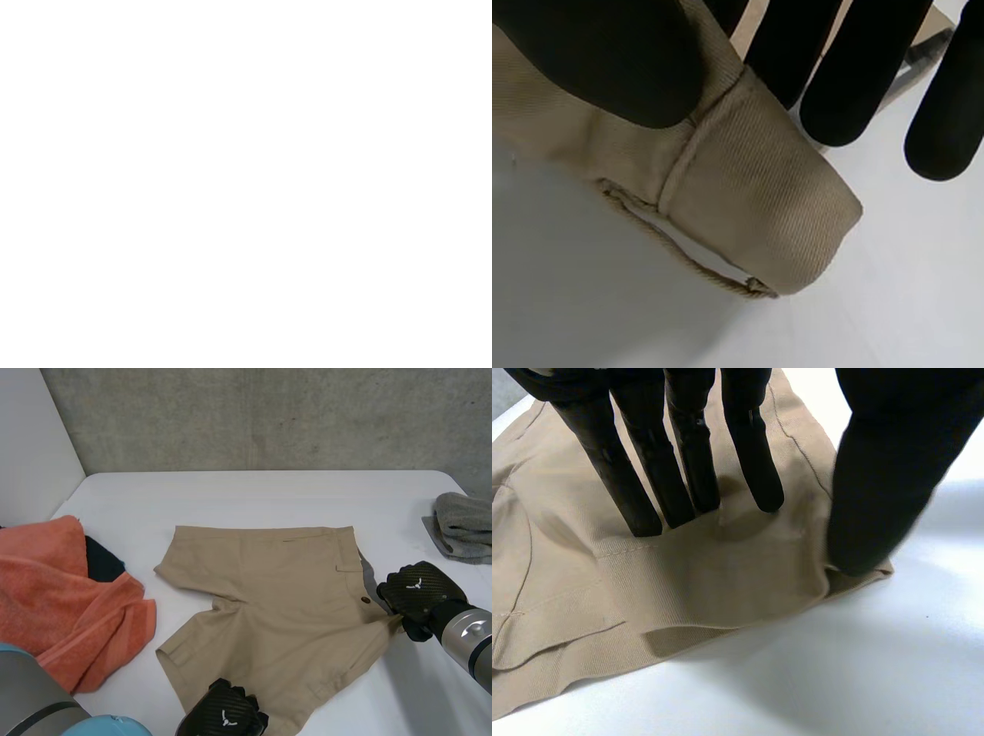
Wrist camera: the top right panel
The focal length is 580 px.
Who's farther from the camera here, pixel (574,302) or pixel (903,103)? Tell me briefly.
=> Pixel (903,103) is deeper.
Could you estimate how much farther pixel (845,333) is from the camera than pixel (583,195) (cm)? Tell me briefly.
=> Pixel (845,333) is farther by 4.3 centimeters.
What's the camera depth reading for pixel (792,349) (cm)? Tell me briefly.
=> I'd say 22.4 centimeters.
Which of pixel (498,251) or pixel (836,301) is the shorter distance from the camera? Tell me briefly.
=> It looks like pixel (498,251) is nearer.
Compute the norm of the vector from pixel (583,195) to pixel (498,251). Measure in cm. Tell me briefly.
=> They're about 3.5 centimeters apart.
